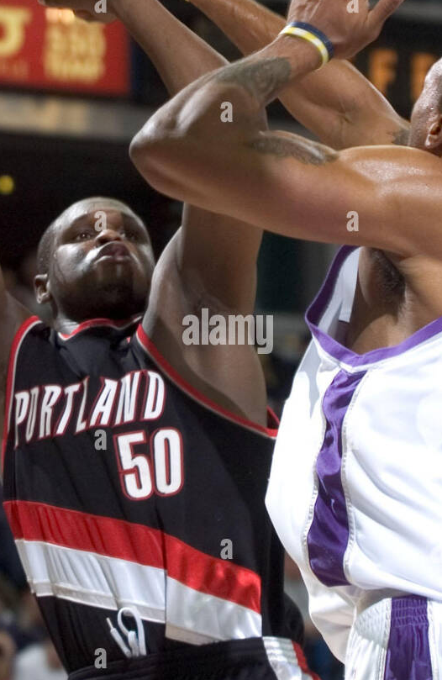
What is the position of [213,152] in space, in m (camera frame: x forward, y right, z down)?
(2.51, -0.01, -0.31)

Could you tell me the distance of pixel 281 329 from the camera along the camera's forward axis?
36.6 ft

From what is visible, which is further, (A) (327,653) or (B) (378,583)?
(A) (327,653)

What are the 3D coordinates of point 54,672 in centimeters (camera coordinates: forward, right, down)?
(726, -81, 161)

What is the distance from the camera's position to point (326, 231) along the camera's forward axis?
8.22ft

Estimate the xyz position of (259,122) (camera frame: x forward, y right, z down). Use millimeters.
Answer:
(2557, 65, -369)

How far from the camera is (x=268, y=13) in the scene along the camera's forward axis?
3.28 metres

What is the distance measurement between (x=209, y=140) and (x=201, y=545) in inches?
36.1

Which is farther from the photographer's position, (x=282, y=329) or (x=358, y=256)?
(x=282, y=329)

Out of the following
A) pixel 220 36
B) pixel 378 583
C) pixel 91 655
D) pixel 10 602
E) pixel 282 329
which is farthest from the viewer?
pixel 282 329

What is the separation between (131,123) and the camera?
385 inches

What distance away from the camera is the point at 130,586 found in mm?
3042

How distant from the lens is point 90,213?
11.4 ft

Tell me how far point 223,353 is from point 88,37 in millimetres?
6673

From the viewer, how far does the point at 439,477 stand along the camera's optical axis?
2475 millimetres

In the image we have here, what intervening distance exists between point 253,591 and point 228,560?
83 mm

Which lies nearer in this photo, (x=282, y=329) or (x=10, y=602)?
(x=10, y=602)

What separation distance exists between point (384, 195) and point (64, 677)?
206 inches

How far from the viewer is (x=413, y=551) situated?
2463 millimetres

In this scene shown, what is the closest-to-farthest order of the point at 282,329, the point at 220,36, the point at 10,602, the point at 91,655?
the point at 91,655, the point at 10,602, the point at 220,36, the point at 282,329

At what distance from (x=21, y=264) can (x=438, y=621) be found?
942cm

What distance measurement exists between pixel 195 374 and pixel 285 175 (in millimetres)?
738

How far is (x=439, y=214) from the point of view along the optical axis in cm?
249
